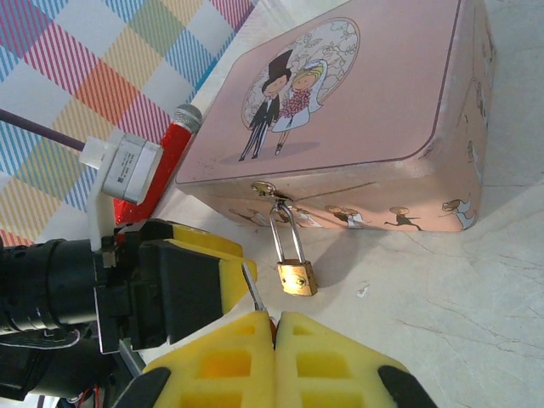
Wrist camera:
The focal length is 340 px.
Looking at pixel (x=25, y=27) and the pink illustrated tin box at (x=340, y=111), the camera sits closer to the pink illustrated tin box at (x=340, y=111).
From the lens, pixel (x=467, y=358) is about 17.9cm away.
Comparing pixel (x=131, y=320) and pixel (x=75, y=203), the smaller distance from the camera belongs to pixel (x=131, y=320).
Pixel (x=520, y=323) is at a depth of 17.2cm.
